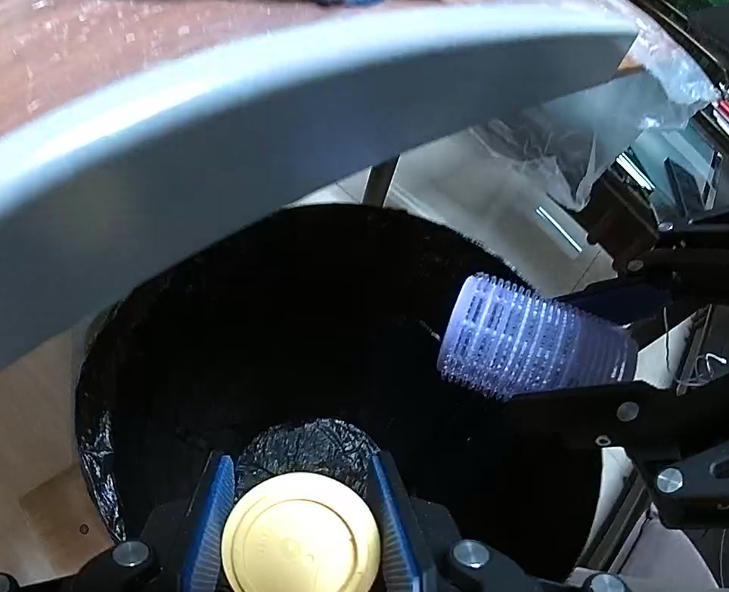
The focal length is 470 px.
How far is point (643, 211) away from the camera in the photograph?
535 mm

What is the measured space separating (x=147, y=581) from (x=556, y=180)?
48.9 centimetres

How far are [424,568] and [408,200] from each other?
1179mm

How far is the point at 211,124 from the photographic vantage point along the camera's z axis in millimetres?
68

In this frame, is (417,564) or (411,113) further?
(411,113)

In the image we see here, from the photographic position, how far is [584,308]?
0.542 feet

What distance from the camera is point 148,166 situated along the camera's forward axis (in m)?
0.066

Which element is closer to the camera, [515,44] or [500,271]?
[515,44]

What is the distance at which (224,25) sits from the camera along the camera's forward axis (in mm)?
105

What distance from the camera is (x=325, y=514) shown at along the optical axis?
3.39 inches

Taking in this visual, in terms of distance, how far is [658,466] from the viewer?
0.313 feet

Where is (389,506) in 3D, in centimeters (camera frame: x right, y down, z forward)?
(0.6, 4.3, 8.9)

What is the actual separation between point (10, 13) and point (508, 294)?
200mm

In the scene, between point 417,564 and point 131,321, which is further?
point 131,321

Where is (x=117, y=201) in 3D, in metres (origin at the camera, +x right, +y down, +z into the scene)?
(-0.039, -0.016, 0.066)

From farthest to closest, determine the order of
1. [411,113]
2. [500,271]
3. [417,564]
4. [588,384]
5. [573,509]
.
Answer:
[500,271] → [573,509] → [588,384] → [411,113] → [417,564]

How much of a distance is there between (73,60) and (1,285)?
0.066m

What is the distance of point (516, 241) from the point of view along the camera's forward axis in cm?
121.4

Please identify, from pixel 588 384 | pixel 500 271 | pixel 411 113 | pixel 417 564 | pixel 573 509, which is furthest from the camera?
pixel 500 271

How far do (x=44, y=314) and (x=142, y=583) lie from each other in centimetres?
5.2

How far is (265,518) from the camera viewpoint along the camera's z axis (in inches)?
3.33

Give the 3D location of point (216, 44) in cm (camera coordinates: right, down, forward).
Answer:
(-3.3, -6.3, 9.9)

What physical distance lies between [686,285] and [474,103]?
0.319 feet
